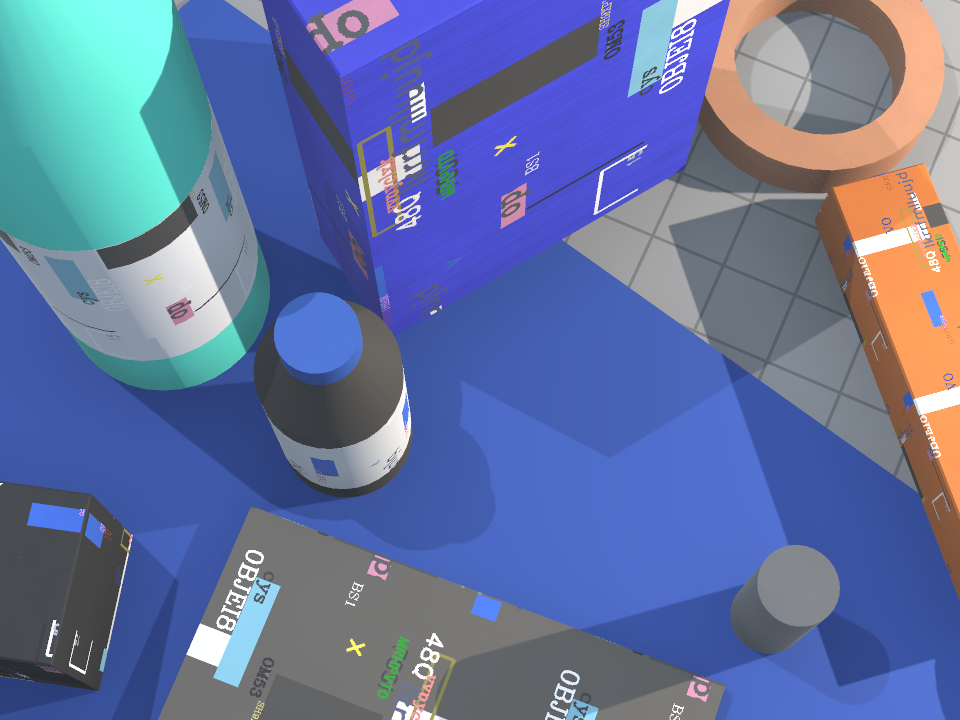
### distance from the bottle at (335, 394) to the cylinder at (785, 599)?
18.1 centimetres

### How far is the bottle at (335, 394) from me, looking through this camera?
56.4 centimetres

### Report the depth value at the cylinder at (785, 599).
58.0 centimetres

### how much behind pixel (81, 283) is pixel (545, 592)
9.0 centimetres

### Estimate depth: pixel (745, 5).
71.2 centimetres

### What's the camera's distance to pixel (922, 306)?
65.0 centimetres

### What is the distance between the camera and pixel (526, 629)?
63.5 centimetres

### How far back from the lens is pixel (143, 589)?
65.1 centimetres

